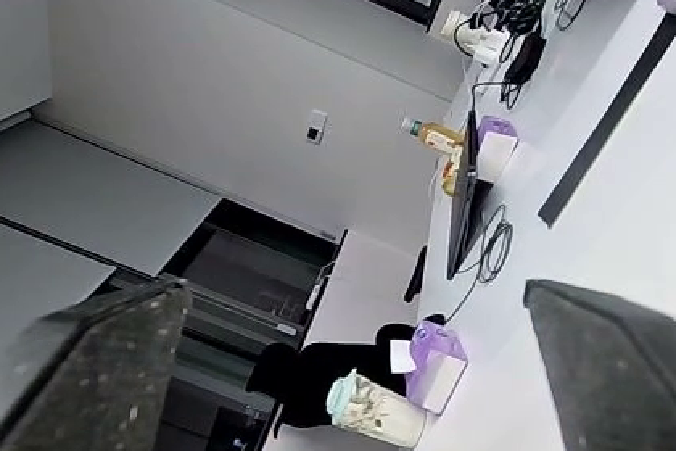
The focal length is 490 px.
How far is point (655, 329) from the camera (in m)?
0.071
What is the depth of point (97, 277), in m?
2.123
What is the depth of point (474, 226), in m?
0.973
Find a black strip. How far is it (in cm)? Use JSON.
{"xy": [670, 23], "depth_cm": 52.2}
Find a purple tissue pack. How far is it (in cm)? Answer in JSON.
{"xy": [438, 353], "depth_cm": 70.4}
